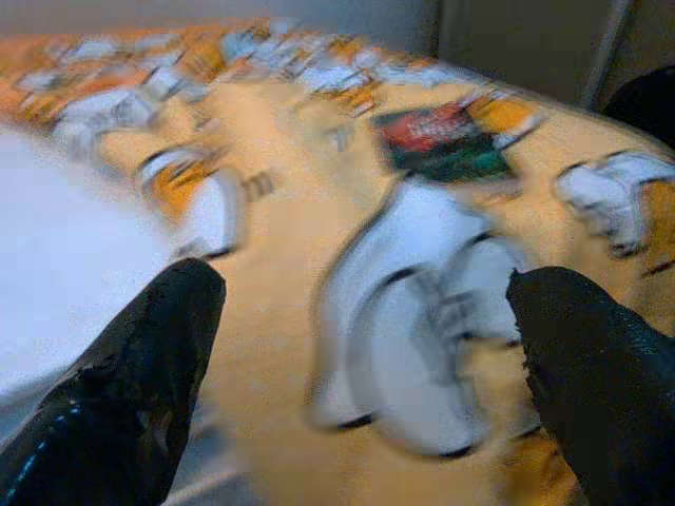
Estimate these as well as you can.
Question: Depth comparison between the point at column 597, row 290 and the point at column 335, row 180: which is farther?
Answer: the point at column 335, row 180

Question: Please give distance of the point at column 505, row 167 from the point at column 293, row 64. I need it in inches.
Answer: about 21.8 inches

Question: i need the depth for the point at column 505, row 167
I need it in inches.
Answer: about 18.5 inches

